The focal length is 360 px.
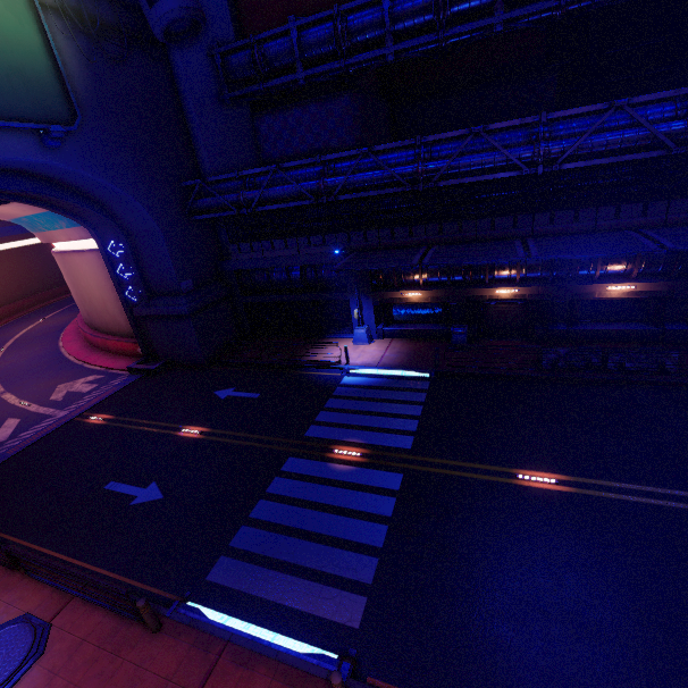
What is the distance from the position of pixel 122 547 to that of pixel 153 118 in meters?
21.0

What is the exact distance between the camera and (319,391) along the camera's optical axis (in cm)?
1861

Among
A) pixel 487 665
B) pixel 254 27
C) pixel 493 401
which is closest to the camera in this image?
pixel 487 665

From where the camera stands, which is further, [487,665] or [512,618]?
[512,618]

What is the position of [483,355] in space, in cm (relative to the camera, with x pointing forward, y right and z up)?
(1905, 733, -63)

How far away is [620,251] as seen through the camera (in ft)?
42.9

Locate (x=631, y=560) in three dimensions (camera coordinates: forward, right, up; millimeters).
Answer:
(8943, 7158, -5378)

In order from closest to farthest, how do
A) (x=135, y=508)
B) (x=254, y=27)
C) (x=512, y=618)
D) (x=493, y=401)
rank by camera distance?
(x=512, y=618), (x=135, y=508), (x=493, y=401), (x=254, y=27)

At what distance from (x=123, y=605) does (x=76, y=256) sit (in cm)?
2417

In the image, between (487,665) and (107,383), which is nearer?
(487,665)

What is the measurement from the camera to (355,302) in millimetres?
22409

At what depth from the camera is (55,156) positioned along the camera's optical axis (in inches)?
616

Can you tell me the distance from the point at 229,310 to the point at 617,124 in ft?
74.9

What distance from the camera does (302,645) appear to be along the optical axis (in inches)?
325

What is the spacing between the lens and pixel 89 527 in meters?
12.6

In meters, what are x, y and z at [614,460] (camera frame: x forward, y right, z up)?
(11.81, 8.89, -3.82)

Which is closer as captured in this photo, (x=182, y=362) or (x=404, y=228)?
(x=404, y=228)

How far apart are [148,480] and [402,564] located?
1034 cm

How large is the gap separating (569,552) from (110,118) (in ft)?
82.8

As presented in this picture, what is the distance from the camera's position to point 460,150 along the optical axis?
52.0 feet

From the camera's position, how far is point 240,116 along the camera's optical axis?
22.9 metres

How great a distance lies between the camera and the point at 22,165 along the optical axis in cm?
1545

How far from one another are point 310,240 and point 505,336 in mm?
12701
